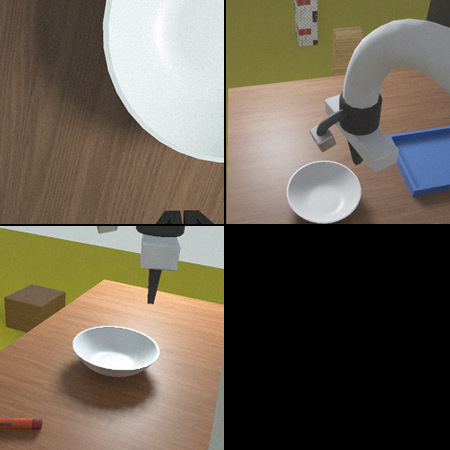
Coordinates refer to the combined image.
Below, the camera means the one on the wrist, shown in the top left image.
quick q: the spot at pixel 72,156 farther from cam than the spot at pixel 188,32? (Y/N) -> Y
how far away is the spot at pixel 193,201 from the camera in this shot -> 26.3cm
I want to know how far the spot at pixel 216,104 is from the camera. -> 22.8cm
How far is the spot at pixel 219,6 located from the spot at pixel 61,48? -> 10.3cm
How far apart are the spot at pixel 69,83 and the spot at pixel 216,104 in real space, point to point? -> 9.8cm
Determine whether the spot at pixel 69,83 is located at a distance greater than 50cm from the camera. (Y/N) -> N
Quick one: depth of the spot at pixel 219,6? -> 21.3cm
